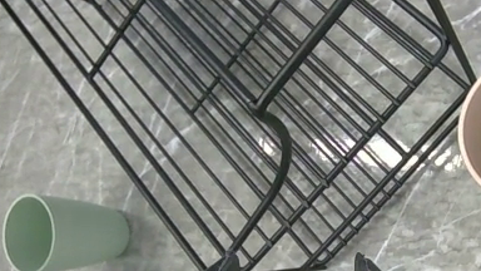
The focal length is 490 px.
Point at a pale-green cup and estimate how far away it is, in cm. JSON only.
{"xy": [53, 235], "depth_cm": 45.0}
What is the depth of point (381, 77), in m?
0.430
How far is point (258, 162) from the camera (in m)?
0.481
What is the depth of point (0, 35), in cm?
67.3
